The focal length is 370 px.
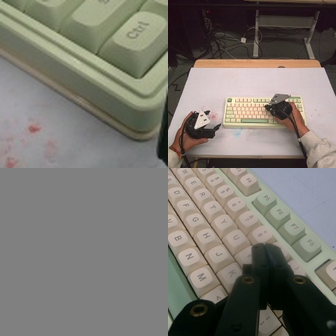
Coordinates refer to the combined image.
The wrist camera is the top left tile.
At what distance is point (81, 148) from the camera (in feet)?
0.466

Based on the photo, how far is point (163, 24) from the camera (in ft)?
0.448

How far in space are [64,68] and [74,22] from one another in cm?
1.7

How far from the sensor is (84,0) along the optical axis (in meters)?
0.151

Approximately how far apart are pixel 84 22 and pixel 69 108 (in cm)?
3.6

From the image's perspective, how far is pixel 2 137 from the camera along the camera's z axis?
0.483 ft

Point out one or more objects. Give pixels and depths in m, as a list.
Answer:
- keyboard (93,0): 0.145 m

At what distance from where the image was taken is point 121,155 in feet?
0.458

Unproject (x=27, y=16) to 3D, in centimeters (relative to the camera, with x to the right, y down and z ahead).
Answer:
(-2.3, -2.8, 15.2)

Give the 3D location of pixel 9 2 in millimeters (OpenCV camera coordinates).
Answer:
(-32, -34, 155)

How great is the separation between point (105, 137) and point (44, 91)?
0.034 metres

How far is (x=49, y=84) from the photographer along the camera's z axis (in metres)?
0.158

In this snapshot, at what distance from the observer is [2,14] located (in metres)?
0.154

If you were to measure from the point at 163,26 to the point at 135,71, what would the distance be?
0.72 inches

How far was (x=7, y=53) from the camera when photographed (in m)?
0.168
